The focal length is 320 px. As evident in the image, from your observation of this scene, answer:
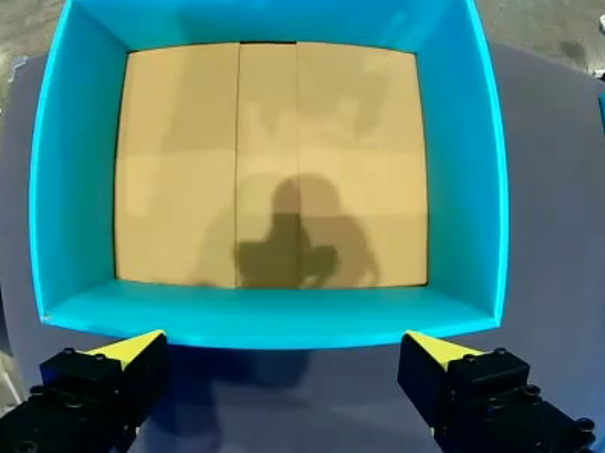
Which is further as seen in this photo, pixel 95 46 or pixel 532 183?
pixel 532 183

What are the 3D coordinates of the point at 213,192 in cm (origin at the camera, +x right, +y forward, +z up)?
(-9.4, 33.2, 3.5)

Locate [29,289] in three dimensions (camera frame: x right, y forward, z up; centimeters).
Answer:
(-37.6, 32.4, -9.2)

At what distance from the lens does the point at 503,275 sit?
0.213 meters

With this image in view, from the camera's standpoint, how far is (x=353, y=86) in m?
0.336

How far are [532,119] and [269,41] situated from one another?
0.374 metres

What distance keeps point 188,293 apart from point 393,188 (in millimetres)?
241

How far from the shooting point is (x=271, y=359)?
346mm

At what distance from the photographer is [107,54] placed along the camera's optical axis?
10.70 inches

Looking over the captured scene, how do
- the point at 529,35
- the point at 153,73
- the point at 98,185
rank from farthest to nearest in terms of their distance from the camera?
1. the point at 529,35
2. the point at 153,73
3. the point at 98,185

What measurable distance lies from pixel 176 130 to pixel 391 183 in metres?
0.245

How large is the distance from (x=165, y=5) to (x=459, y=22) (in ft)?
0.912

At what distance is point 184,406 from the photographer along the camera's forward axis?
342 mm

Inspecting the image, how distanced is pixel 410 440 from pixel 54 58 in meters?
0.599

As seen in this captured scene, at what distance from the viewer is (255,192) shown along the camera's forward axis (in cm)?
33.4

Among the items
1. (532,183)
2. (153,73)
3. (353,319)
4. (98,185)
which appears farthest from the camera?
(532,183)

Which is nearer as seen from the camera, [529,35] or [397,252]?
[397,252]

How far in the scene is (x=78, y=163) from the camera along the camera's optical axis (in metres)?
0.250

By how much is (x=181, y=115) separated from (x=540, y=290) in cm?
52.5

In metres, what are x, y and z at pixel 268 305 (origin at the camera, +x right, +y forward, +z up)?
(-0.030, 0.280, -0.071)

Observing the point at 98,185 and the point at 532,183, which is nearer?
the point at 98,185

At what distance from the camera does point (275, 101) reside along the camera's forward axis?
0.332 meters

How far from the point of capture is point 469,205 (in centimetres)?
25.9
